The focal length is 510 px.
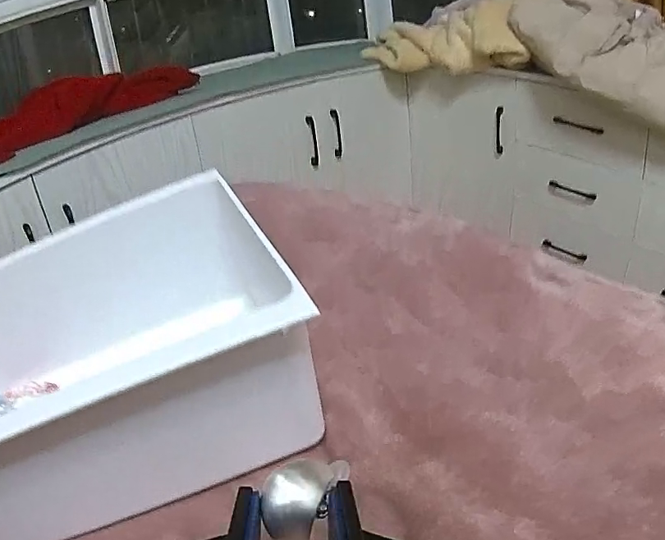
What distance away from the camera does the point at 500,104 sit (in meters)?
1.239

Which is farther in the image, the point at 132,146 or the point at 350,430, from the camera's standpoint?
the point at 132,146

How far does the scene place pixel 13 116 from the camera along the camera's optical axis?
1086mm

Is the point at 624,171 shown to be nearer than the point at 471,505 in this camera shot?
No

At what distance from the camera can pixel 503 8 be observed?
1142 mm

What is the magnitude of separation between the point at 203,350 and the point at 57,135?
1045 millimetres

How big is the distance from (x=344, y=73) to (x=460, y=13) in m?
0.394

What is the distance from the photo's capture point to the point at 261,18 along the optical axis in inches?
69.41

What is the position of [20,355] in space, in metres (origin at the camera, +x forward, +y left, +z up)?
(0.319, 0.231, -0.055)

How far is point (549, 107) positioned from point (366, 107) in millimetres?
492

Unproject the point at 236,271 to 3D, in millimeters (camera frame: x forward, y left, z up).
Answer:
(358, 68, 0)

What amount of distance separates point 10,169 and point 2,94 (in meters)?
0.648

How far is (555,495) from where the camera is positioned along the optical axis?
199 millimetres

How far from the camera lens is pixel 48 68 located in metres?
1.287

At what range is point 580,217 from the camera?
120.4 cm

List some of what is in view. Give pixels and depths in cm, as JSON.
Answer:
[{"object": "pink fuzzy blanket", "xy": [584, 400], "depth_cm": 23.8}, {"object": "silver earring", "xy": [293, 499], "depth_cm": 10.8}, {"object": "bin", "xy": [100, 417], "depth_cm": 18.7}]

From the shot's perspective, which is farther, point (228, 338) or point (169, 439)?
point (169, 439)

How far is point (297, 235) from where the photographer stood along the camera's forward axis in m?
0.416
